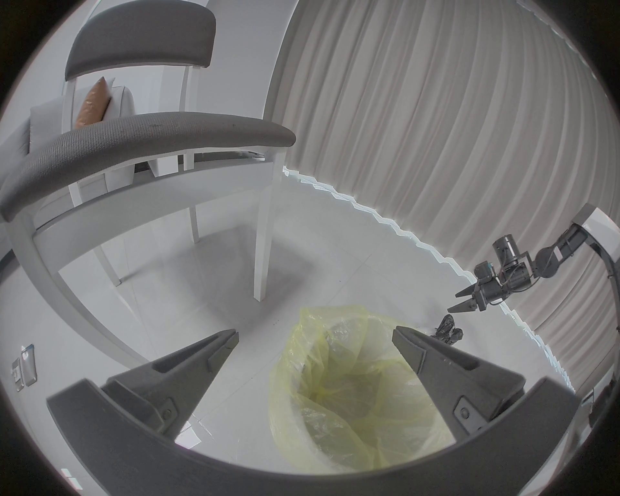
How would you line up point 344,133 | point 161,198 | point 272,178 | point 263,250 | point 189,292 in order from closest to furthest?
point 161,198 → point 272,178 → point 263,250 → point 189,292 → point 344,133

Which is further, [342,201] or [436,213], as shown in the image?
[342,201]

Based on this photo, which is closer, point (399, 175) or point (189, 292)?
point (189, 292)

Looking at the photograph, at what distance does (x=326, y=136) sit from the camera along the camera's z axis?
1.328 meters

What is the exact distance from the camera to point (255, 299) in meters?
0.481

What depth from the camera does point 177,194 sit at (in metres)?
0.143

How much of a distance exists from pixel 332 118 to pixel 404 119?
0.602m

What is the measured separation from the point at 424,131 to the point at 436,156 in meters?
0.191

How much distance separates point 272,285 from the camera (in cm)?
54.2

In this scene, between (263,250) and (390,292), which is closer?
(263,250)

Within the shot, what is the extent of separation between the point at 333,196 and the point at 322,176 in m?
0.238

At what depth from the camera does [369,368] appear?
10.16 inches

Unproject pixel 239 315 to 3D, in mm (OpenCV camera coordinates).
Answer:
(-198, 185, 426)

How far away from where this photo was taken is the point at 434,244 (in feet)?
3.672

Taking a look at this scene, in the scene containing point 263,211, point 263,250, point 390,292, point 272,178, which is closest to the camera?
point 272,178

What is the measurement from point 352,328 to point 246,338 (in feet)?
0.962

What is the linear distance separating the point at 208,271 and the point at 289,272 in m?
0.283

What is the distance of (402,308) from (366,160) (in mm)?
1139

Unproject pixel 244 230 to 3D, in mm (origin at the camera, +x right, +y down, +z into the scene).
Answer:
(-298, -84, 730)

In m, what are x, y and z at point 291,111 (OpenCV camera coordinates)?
(-0.195, -1.380, 1.385)

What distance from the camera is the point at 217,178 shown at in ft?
0.586

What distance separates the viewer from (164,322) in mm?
333

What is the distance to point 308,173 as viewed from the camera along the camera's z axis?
5.186 ft
